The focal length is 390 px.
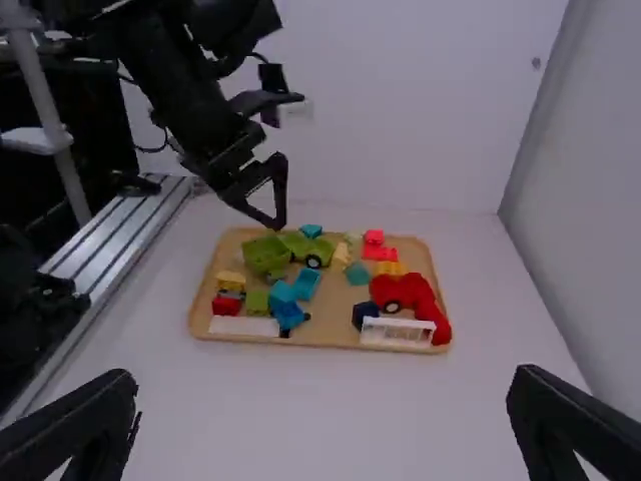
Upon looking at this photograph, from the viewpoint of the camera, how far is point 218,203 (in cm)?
83.8

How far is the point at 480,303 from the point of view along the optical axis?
625 mm

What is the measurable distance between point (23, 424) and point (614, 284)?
0.617 meters

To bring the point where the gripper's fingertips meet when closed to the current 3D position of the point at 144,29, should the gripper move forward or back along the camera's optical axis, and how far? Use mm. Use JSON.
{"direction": "forward", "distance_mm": 182}

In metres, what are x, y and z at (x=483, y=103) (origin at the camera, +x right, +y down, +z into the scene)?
(0.298, -0.261, 0.721)

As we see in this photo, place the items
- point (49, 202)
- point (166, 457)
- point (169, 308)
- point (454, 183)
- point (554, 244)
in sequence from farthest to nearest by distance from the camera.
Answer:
point (49, 202), point (454, 183), point (554, 244), point (169, 308), point (166, 457)

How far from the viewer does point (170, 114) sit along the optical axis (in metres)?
0.318

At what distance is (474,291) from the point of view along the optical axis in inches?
25.54

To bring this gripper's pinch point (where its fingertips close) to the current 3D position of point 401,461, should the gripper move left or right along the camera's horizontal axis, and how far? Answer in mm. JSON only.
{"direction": "right", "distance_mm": 85}

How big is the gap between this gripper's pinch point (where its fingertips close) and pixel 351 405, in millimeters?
410

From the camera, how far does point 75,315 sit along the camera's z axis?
20.12 inches

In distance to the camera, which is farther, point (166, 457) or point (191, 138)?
point (166, 457)

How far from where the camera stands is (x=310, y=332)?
0.558 metres

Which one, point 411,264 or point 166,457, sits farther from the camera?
point 411,264

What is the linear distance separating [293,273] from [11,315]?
378mm

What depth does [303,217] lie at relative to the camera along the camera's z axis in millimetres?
808

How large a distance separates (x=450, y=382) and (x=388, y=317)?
126 millimetres

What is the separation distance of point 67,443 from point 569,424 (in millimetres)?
93

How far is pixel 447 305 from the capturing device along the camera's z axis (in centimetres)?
61.9

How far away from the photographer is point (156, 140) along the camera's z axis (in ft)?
2.661

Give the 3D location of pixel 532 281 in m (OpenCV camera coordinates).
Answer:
(0.364, 0.062, 0.676)

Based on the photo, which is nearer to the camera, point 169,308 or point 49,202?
point 169,308

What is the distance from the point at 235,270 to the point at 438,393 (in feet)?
1.192

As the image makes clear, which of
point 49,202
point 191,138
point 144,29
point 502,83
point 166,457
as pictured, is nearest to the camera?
point 144,29

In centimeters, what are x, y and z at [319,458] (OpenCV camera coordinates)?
(-0.2, 22.9, 42.0)

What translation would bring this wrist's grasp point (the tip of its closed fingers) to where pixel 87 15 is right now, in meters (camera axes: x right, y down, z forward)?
(-0.158, -0.189, 0.167)

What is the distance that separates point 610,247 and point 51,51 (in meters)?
1.919
